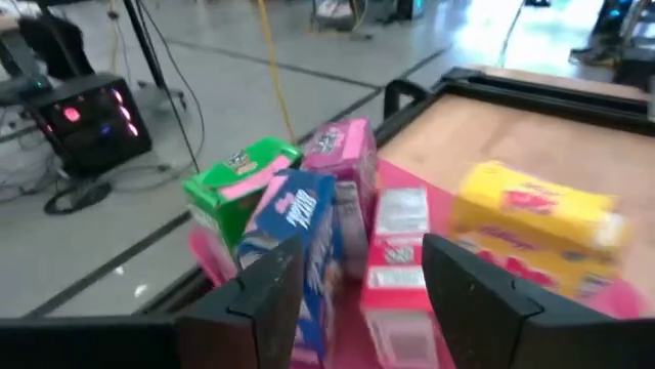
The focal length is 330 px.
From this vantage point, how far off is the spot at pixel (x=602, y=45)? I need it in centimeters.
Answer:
The spot at pixel (x=602, y=45) sits about 299.0 centimeters away.
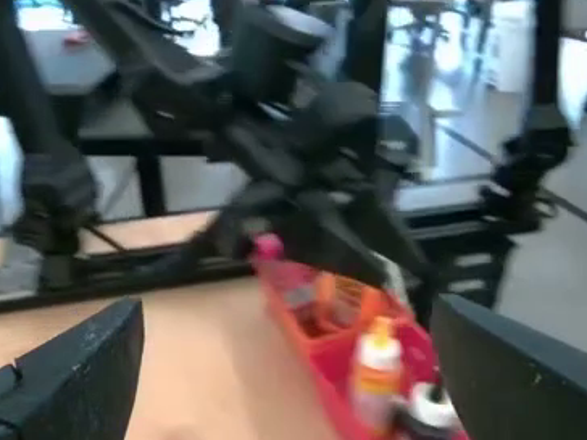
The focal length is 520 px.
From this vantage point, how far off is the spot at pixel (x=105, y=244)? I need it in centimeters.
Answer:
The spot at pixel (x=105, y=244) sits about 68.9 centimeters away.
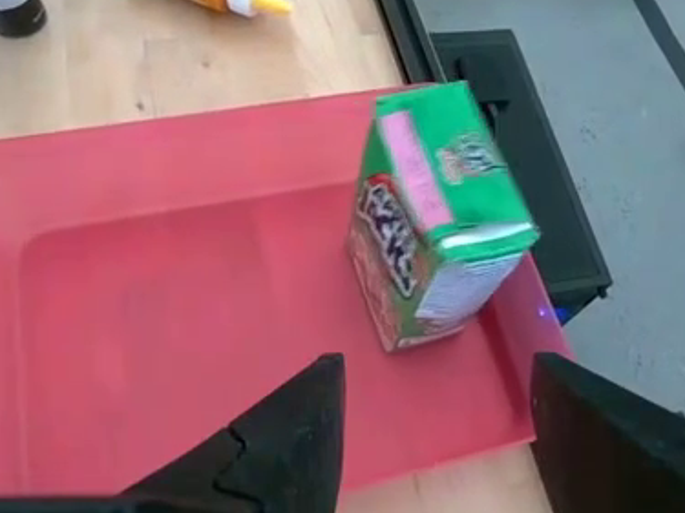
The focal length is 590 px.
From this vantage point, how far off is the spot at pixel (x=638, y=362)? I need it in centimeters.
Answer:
The spot at pixel (x=638, y=362) sits about 122.3 centimeters away.
